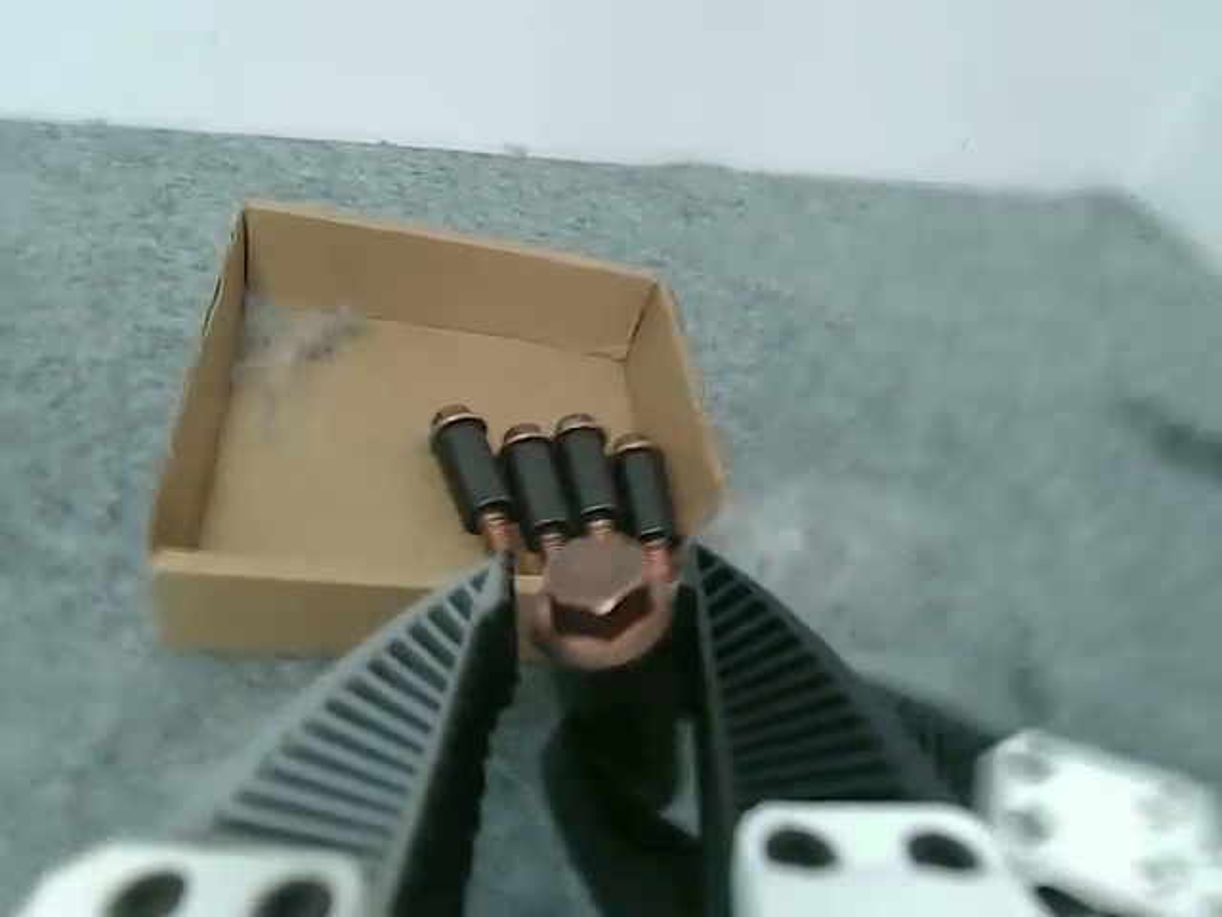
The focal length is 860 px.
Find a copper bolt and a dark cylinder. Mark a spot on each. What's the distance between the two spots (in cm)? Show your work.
Copper bolt: at (600, 616), depth ≈ 11.1 cm
Dark cylinder: at (527, 463), depth ≈ 30.6 cm
Offset in the image plane ≈ 3.4 cm
Depth offset = 30.6 − 11.1 = 19.5 cm
Distance = √(offset in the image plane² + depth offset²) = √(3.4² + 19.5²) = 19.8 cm
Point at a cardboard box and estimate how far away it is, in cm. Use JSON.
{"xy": [302, 524], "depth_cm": 28.9}
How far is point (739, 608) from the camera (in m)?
0.114
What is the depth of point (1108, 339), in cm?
51.3
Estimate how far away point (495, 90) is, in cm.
46.9
